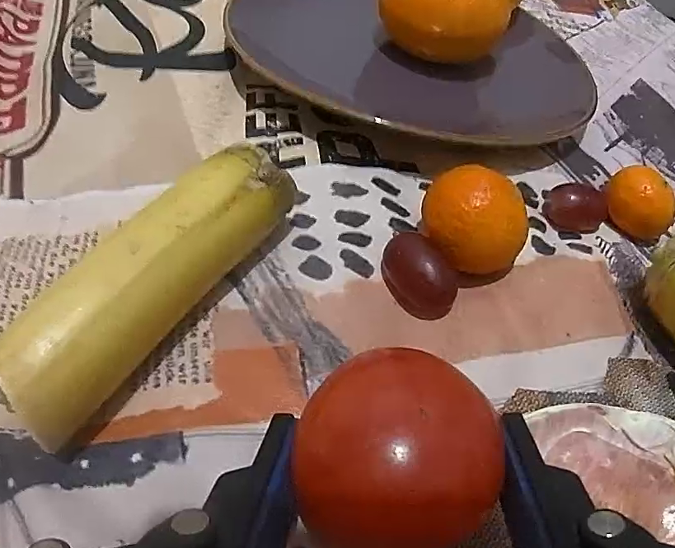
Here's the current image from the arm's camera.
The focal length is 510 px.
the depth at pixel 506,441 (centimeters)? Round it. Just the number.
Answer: 10
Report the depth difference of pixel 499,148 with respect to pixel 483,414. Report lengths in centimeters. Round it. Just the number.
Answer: 11
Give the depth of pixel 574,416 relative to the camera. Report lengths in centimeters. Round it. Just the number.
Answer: 13
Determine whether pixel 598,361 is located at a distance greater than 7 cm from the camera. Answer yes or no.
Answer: Yes
